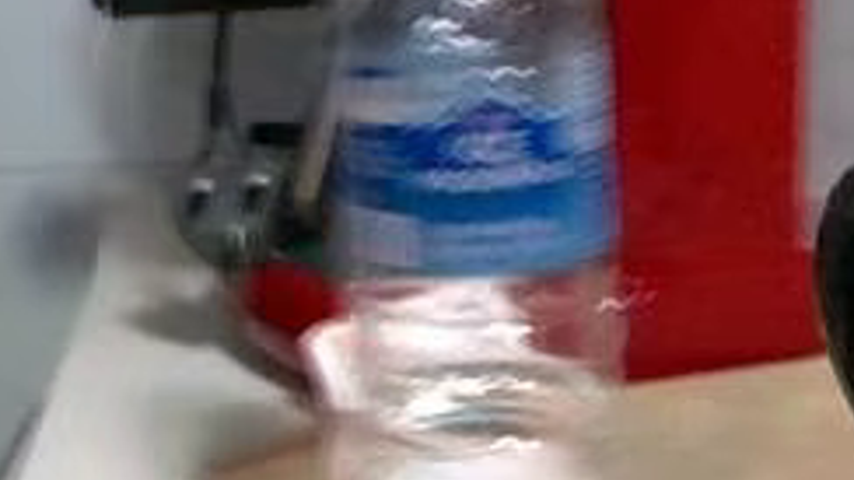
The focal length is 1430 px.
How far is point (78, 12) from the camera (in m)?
0.703
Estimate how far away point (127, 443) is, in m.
0.477
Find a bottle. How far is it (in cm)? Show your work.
Position in the image: (474, 282)
Edges: (333, 211), (609, 216)
Apparent span = √((609 − 333)² + (216 − 211)²) = 276 px
Actual span ≈ 6.2 cm
Depth = focal length × actual span / apparent span = 1430 × 6.2 / 276 = 32.1 cm
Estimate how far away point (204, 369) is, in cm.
54.4
